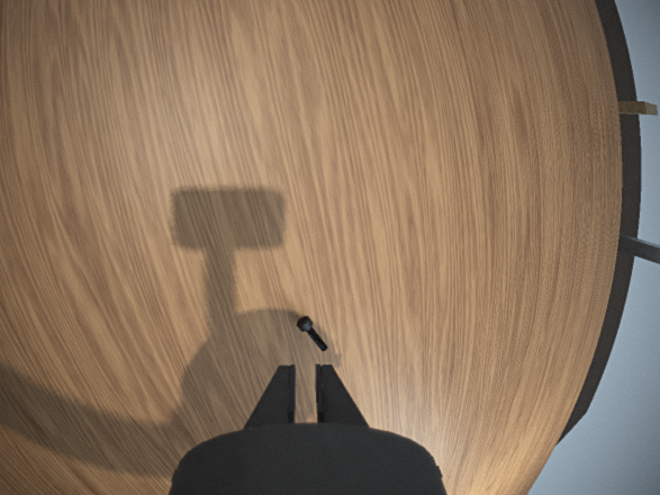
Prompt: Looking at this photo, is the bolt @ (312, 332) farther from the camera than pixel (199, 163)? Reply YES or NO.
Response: YES

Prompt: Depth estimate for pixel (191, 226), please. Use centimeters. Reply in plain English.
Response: Approximately 15.9 cm.

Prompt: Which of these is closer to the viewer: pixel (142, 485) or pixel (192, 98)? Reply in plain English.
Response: That would be pixel (192, 98).

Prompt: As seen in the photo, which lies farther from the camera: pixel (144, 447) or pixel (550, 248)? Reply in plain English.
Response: Pixel (550, 248) is further.

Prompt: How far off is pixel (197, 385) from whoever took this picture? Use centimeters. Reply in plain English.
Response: 18.1 cm.

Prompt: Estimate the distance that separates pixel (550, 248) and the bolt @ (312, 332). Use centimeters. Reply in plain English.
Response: Straight line: 27.6 cm.

